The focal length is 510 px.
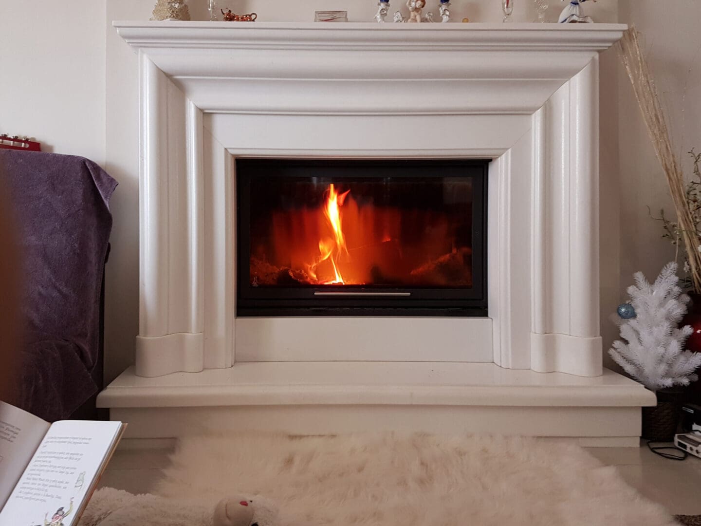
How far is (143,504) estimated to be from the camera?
42.2 inches

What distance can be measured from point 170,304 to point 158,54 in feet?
2.76

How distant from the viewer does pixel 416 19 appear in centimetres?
186

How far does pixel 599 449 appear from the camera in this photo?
5.37ft

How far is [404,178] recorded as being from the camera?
2023mm

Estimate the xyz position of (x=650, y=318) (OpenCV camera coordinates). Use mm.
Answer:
(1033, 190, 1759)

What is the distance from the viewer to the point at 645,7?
6.86 ft

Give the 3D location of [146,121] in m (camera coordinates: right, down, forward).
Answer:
(-0.69, -0.48, 1.72)

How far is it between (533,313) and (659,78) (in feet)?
3.76

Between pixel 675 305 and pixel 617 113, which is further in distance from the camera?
pixel 617 113

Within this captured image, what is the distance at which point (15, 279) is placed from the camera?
0.76 feet

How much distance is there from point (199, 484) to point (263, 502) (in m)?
0.36

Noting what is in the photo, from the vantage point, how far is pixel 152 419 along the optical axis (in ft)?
5.34

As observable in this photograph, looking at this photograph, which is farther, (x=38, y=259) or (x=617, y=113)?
(x=617, y=113)

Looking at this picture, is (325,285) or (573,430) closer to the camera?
(573,430)

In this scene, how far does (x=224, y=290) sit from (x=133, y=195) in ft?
1.85

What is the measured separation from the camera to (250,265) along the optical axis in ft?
6.61

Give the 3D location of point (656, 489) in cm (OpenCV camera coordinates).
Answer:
(82, 61, 137)

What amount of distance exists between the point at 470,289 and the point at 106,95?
1603 millimetres

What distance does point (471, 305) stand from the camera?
6.54 feet

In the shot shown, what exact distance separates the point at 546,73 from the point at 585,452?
1246mm
